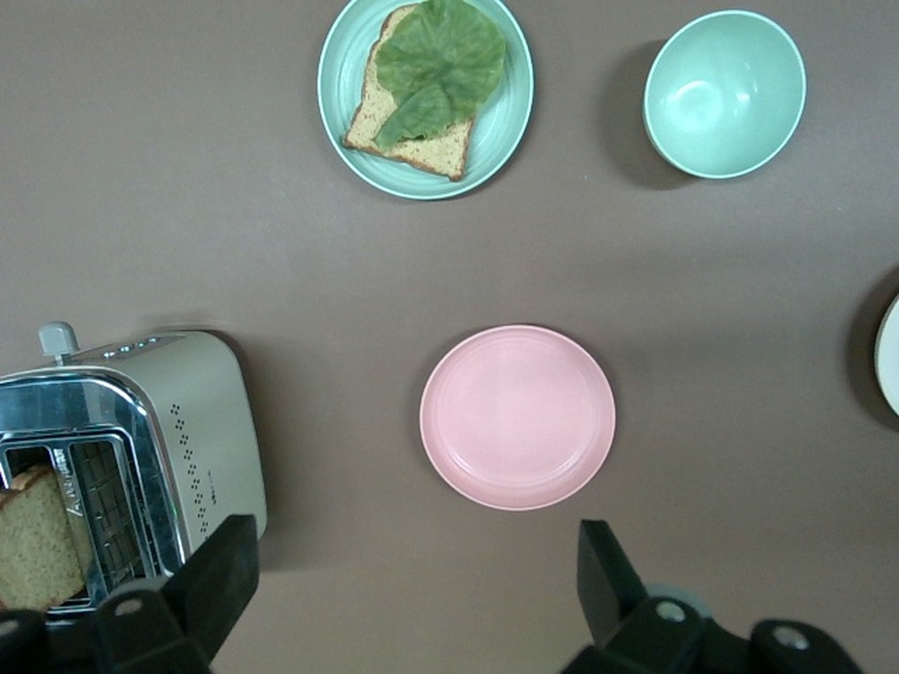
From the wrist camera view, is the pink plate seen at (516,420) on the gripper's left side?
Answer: no
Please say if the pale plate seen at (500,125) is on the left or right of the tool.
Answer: Right, I think.
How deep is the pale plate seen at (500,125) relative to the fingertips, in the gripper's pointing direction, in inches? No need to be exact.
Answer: Roughly 15 inches.
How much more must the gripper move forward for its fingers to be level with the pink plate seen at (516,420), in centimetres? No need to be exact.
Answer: Something like 41 centimetres.
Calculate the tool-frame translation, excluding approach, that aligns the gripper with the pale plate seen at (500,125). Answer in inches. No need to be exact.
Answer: Move 2 inches right and 9 inches up.
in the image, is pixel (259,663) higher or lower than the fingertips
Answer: In the image, pixel (259,663) appears lower than the fingertips.
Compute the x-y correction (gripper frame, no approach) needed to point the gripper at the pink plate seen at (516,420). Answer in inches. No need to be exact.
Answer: It's 3 inches right and 2 inches down.
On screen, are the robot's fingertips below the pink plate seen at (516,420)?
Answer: Yes.
